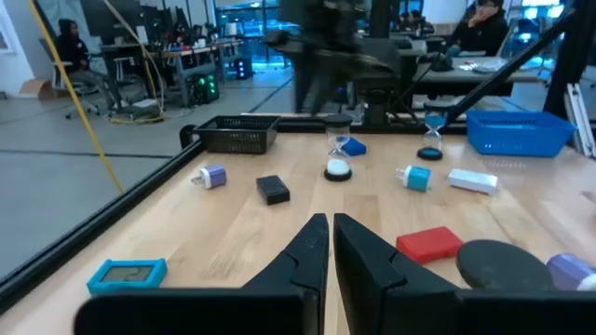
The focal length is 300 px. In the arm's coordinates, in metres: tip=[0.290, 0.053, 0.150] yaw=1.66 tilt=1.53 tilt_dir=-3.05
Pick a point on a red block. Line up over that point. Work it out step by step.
Red block: at (431, 245)
Going straight down, the gripper lands: below the image
Gap right in the image ≈ 0.115 m
Gap up in the image ≈ 0.165 m
Image right, in the arm's axes = (cos(yaw), sin(yaw)) = (cos(1.66), sin(1.66)) = (-0.089, 0.996)
Image up, in the arm's axes = (-sin(yaw), cos(yaw)) = (-0.996, -0.089)
Move = gap right × image right + gap up × image up = 0.115 × (-0.089, 0.996) + 0.165 × (-0.996, -0.089) = (-0.175, 0.100) m
Target = tip + move = (0.290, 0.053) + (-0.175, 0.100) = (0.115, 0.153) m
Distance to move = √((-0.175)² + 0.100²) = 0.202 m
Lined up to begin with (within 0.02 m)? 0.202 ≥ 0.02, so no
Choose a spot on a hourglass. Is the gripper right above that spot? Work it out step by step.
Hourglass: at (338, 172)
Going straight down, the gripper lands: below the image
Gap right in the image ≈ 0.040 m
Gap up in the image ≈ 0.353 m
Image right, in the arm's axes = (cos(yaw), sin(yaw)) = (cos(1.66), sin(1.66)) = (-0.089, 0.996)
Image up, in the arm's axes = (-sin(yaw), cos(yaw)) = (-0.996, -0.089)
Move = gap right × image right + gap up × image up = 0.040 × (-0.089, 0.996) + 0.353 × (-0.996, -0.089) = (-0.355, 0.008) m
Target = tip + move = (0.290, 0.053) + (-0.355, 0.008) = (-0.065, 0.061) m
Distance to move = √((-0.355)² + 0.008²) = 0.355 m
Lined up (within 0.02 m)? 0.355 ≥ 0.02, so no
